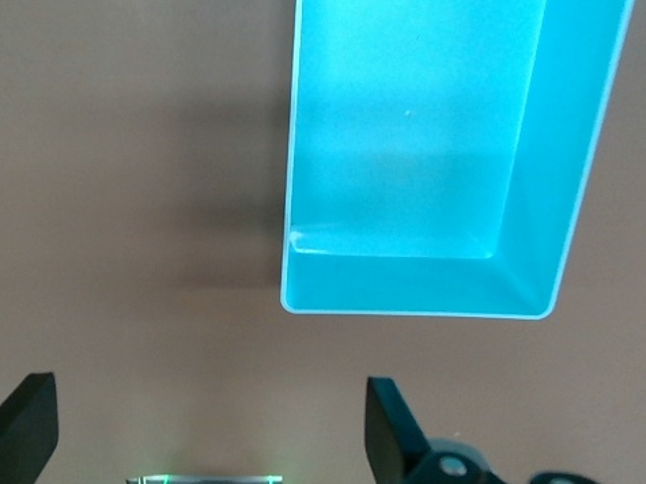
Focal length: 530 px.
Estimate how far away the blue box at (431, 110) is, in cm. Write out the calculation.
True span ≈ 25.4 cm
Endpoints: (292, 103), (602, 119)
Apparent span = √((602 - 292)² + (119 - 103)²) = 310 px
Depth = focal length × true span / apparent span = 530 × 25.4 / 310 = 43.4 cm
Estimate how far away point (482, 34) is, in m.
0.480
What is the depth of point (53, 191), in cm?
53.5
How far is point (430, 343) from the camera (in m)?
0.591
